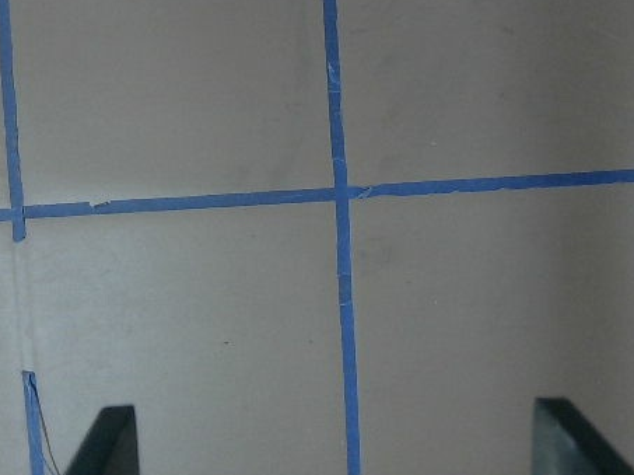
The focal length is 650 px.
(1) How far are the fingers' ends from the blue tape located at 30,381?
Solution: ~16.2 inches
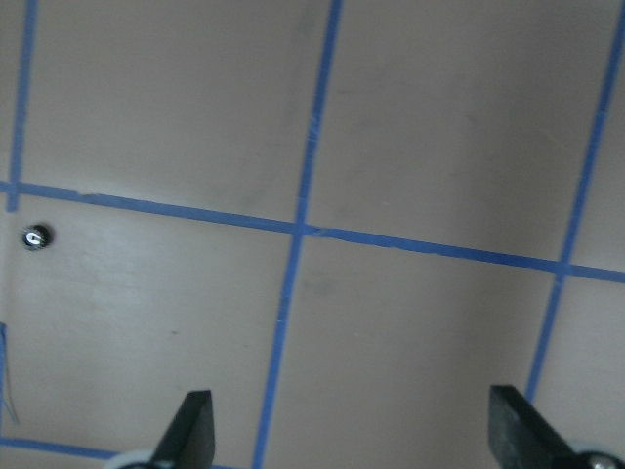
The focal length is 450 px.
(2) How far are the fingers' ends from the blue tape located at 33,15?
Solution: ~15.6 inches
